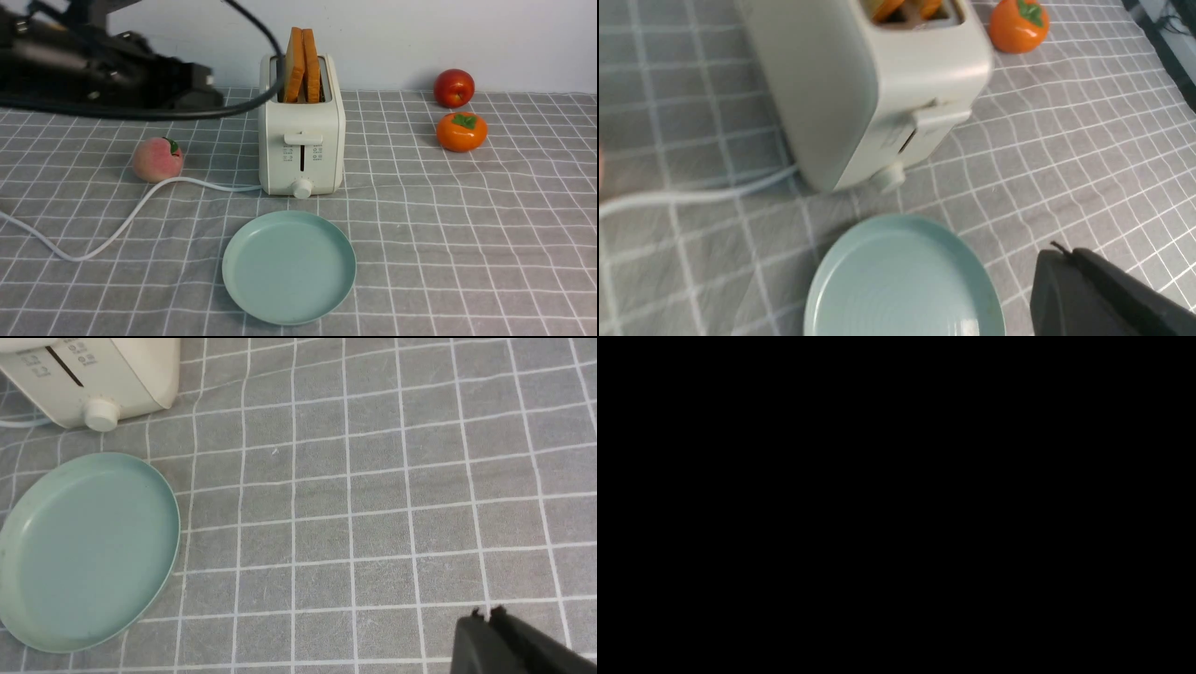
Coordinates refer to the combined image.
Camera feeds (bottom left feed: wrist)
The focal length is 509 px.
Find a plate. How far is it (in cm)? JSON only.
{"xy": [85, 550], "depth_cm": 48.0}
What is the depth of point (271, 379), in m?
0.505
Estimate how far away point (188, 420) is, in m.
0.510
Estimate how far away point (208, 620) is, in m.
0.425
